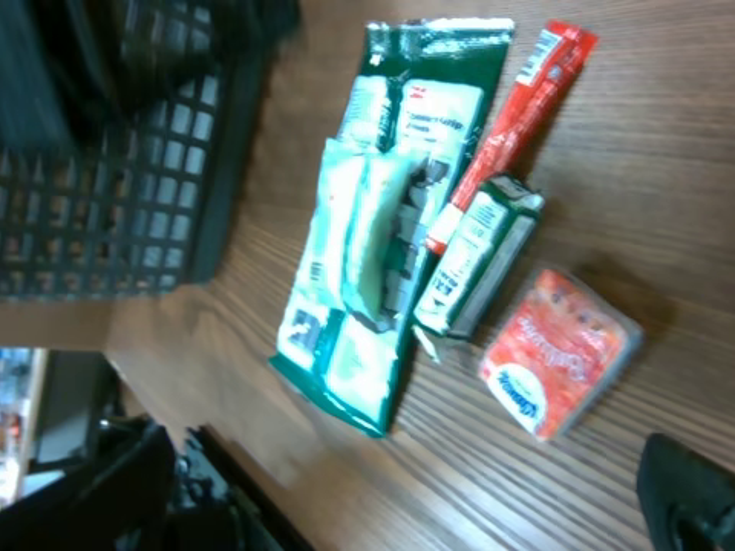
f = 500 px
* **the green packet seen at x=499, y=219 horizontal side vs hand:** Right
* **the green packet seen at x=499, y=219 depth estimate:** 27.2 centimeters
